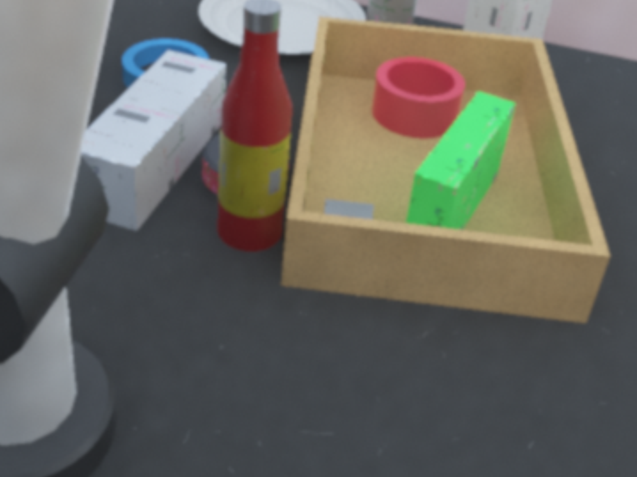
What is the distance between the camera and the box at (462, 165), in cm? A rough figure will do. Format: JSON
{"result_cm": 77}

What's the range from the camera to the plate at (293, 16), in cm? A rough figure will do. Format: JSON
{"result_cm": 116}

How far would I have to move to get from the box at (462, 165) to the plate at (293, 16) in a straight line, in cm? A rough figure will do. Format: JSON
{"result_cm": 48}

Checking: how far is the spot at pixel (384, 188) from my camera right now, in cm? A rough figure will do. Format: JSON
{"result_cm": 89}

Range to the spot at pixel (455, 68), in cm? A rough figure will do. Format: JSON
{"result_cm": 103}

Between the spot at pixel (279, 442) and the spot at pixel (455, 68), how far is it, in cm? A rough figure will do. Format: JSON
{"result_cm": 55}

